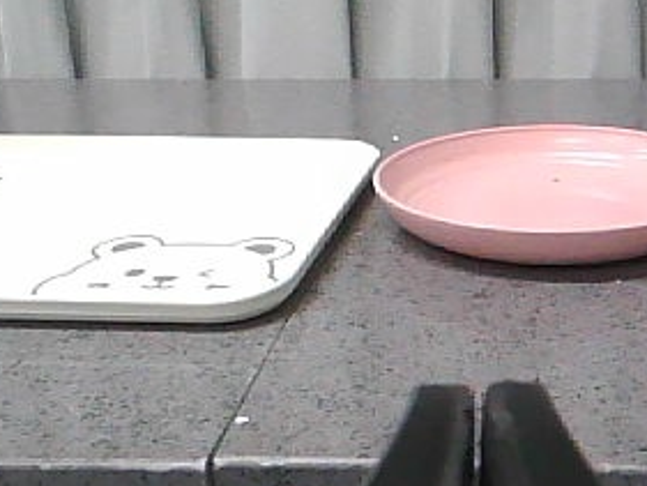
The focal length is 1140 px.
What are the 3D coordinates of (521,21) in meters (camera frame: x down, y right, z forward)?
(-0.196, 0.174, 0.990)

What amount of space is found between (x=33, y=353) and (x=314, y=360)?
121 millimetres

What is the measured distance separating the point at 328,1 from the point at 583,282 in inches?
20.71

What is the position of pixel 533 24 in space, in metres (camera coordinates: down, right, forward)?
(-0.194, 0.184, 0.989)

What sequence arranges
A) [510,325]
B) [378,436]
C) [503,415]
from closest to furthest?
[503,415] < [378,436] < [510,325]

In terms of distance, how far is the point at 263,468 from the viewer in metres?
0.410

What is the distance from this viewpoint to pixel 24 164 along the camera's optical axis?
2.535ft

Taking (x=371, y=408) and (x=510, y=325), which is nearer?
(x=371, y=408)

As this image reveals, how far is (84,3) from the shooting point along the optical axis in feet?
3.491

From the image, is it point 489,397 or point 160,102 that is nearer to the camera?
point 489,397

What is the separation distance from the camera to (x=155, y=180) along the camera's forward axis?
0.722m

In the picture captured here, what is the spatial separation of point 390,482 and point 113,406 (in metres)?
0.376

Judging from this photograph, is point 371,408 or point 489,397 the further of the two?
point 371,408

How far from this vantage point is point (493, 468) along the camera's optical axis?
0.098m

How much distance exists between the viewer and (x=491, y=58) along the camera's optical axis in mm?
995

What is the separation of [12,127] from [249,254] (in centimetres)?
37.9

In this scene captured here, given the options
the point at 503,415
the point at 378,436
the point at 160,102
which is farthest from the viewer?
the point at 160,102

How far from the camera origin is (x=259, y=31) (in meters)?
1.022

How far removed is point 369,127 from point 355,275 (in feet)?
0.992

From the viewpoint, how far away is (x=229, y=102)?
0.954 m

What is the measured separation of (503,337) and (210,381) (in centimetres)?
12.3

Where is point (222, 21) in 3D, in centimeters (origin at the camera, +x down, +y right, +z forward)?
(-19.9, -9.0, 103.8)

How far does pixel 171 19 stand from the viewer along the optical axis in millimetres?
1030
